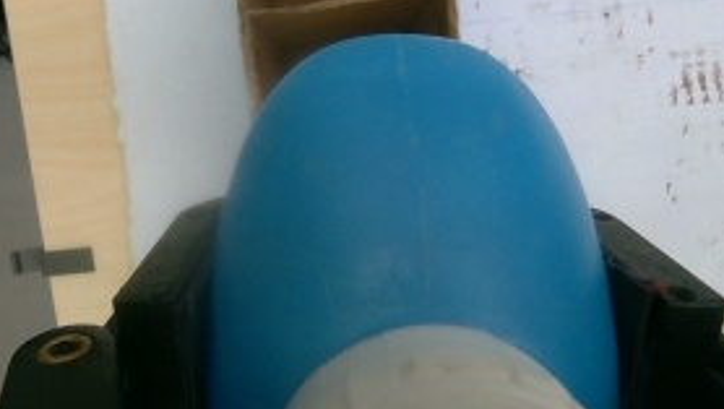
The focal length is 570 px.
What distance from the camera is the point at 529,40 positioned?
0.430 meters

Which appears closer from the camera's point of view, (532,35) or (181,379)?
(181,379)

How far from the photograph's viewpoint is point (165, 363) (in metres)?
0.074

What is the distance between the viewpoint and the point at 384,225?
0.074m

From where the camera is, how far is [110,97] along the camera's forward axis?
448 mm

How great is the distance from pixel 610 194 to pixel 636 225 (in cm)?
3.2

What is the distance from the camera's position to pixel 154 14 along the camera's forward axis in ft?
1.405

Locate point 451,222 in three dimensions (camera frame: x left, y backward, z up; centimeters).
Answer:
(-1.2, -7.5, -0.2)

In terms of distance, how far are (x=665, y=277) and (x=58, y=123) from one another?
0.480m

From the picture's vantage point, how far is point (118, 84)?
0.437 meters

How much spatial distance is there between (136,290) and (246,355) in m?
0.018

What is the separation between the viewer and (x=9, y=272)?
114.0cm

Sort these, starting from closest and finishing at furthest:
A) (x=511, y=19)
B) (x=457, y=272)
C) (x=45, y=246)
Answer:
(x=457, y=272) < (x=511, y=19) < (x=45, y=246)

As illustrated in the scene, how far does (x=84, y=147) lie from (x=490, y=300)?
18.11 inches

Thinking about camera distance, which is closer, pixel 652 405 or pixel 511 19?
pixel 652 405

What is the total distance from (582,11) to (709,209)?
18.2 cm

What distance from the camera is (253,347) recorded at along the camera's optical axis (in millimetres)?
74

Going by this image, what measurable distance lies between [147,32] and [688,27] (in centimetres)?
41.1

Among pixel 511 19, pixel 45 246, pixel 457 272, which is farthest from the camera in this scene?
pixel 45 246

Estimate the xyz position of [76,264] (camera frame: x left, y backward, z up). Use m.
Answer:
(0.244, -0.468, -0.051)

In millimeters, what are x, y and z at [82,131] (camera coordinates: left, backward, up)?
(232, -454, 60)

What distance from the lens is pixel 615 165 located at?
44.2 centimetres
